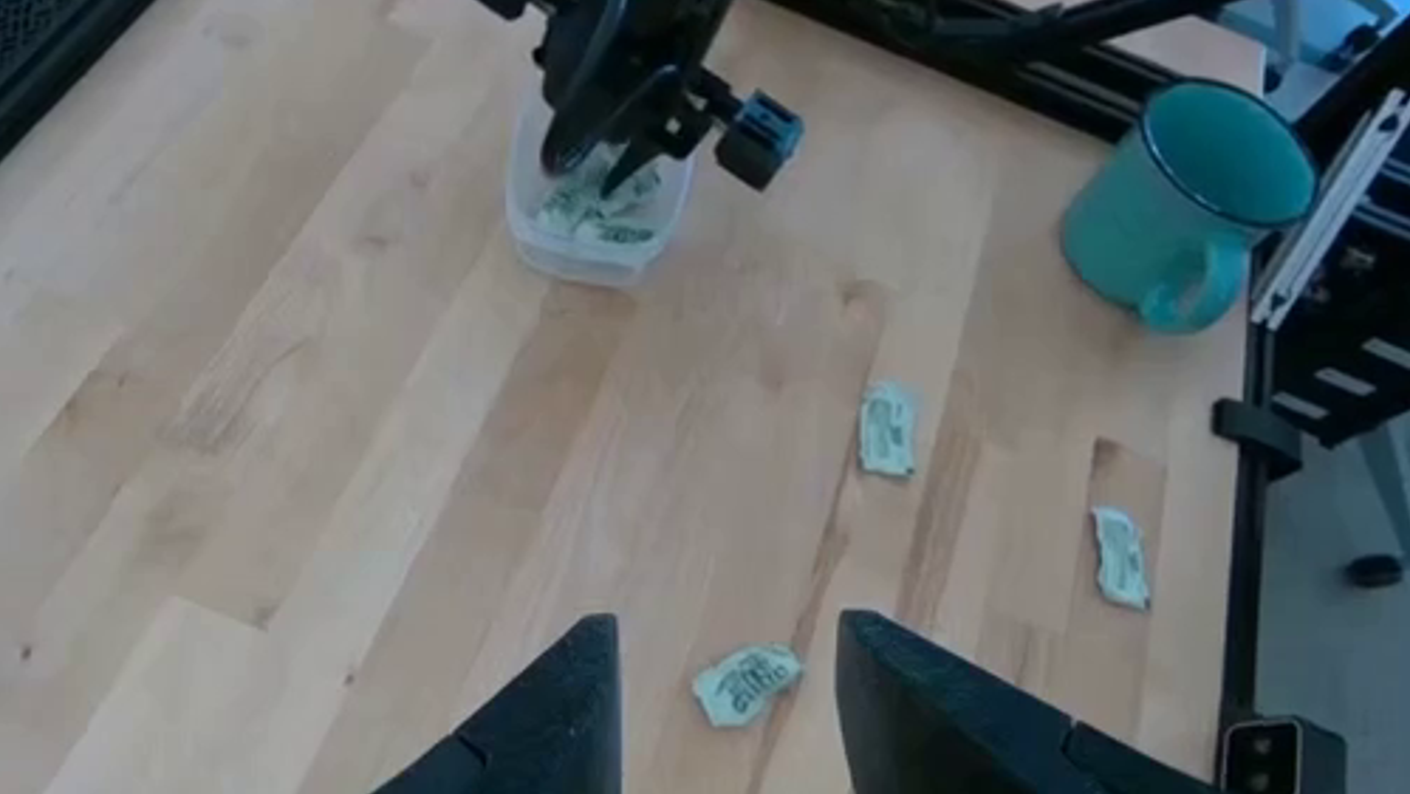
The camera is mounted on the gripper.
**width of the teal mug near [1205, 185]?**
The width across the teal mug near [1205, 185] works out to 0.095 m.

**Looking at this photo, what's the depth of the teal mug near [1205, 185]?**
The range from the camera to the teal mug near [1205, 185] is 0.550 m.

